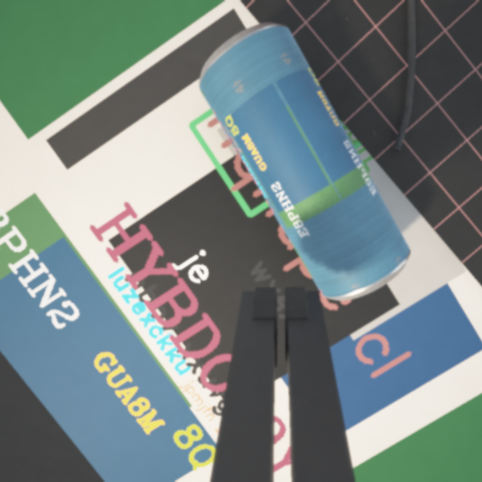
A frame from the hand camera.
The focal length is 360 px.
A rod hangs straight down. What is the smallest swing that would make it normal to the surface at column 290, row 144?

Approximately 7°.

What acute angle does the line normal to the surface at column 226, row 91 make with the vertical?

Approximately 38°.

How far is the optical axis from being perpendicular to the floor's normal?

Approximately 81°.

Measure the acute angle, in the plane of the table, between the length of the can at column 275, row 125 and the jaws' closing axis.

Approximately 60°.

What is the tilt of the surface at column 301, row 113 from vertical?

Approximately 73°.

